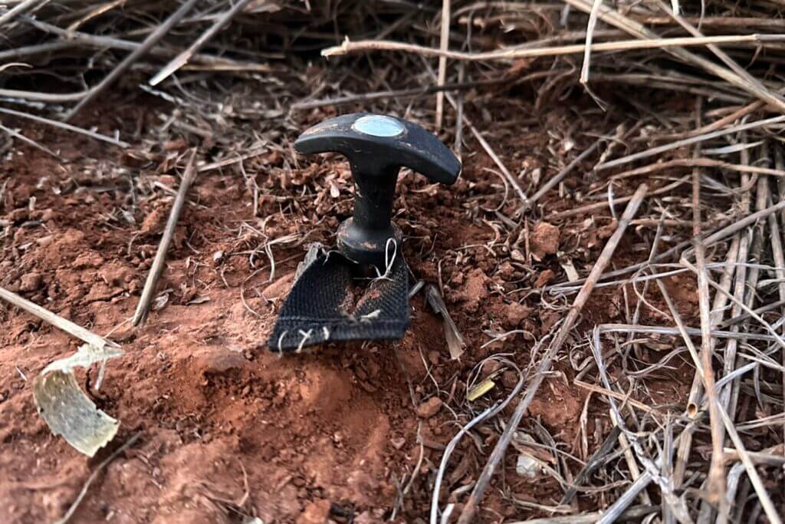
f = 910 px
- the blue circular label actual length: 21 millimetres.
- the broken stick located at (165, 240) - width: 4 millimetres.
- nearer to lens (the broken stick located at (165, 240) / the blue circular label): The blue circular label.
